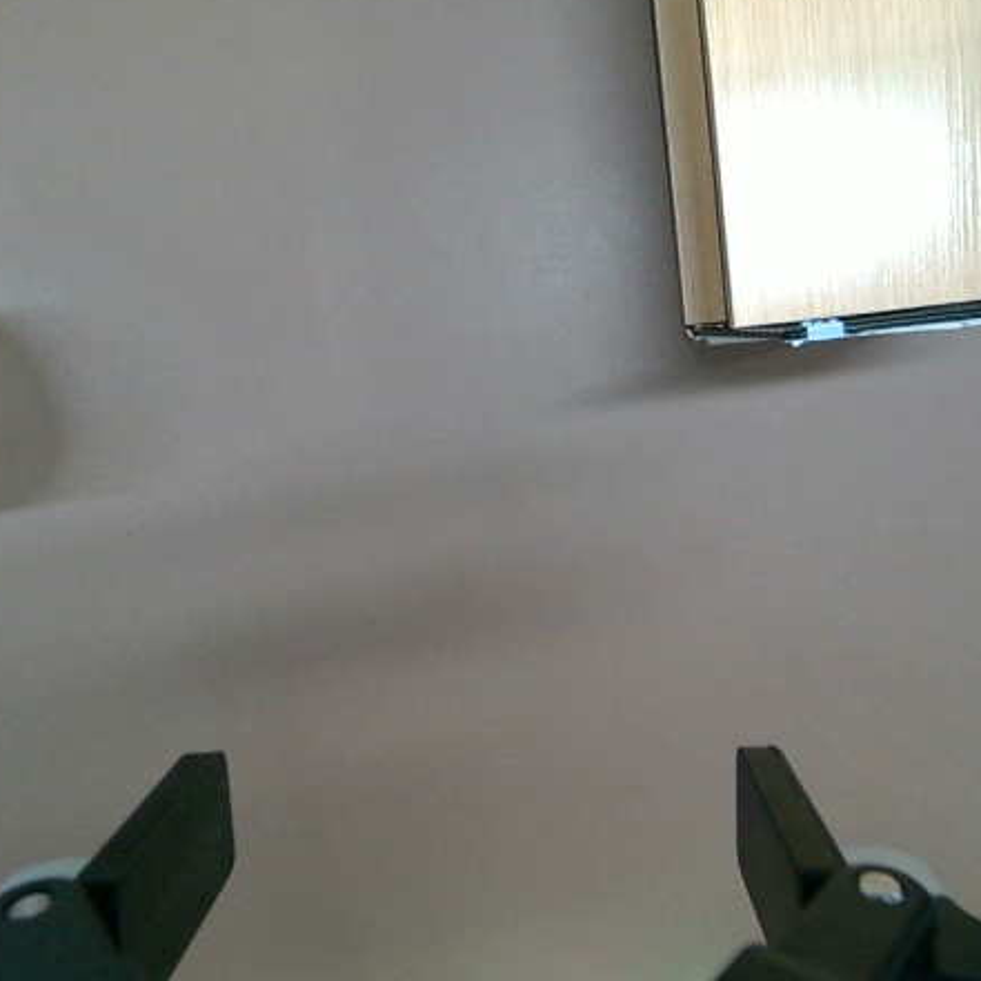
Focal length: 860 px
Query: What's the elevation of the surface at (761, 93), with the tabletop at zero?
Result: It's 15.9 centimetres up.
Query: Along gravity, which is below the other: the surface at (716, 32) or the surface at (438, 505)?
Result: The surface at (438, 505) is lower.
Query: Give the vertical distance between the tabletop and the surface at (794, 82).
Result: Its height is 15.9 centimetres.
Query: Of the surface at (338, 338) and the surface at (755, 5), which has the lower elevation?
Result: It's the surface at (338, 338).
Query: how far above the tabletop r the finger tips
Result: I'd estimate 46.5 centimetres.
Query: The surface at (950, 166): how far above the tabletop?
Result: It's 15.7 centimetres up.
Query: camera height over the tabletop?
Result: It's 61.2 centimetres up.
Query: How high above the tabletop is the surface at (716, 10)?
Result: It's 15.9 centimetres up.
